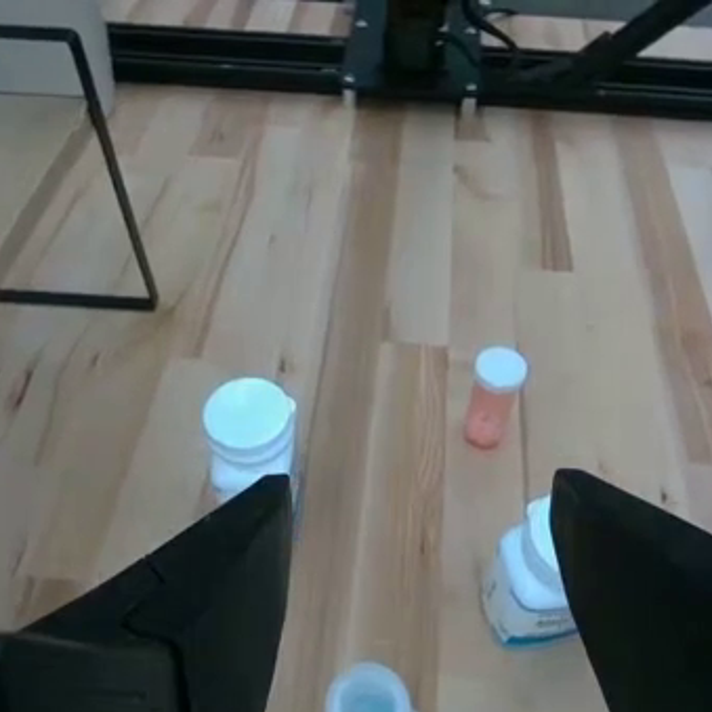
Input: If the picture were flipped upside down, would the reddish bottle at pixel (503, 366) be above the white bottle at pixel (526, 608)?
Output: no
Input: If pixels are streamed from the bottom row upward, does the white bottle at pixel (526, 608) arrive before the reddish bottle at pixel (503, 366)?
Output: yes
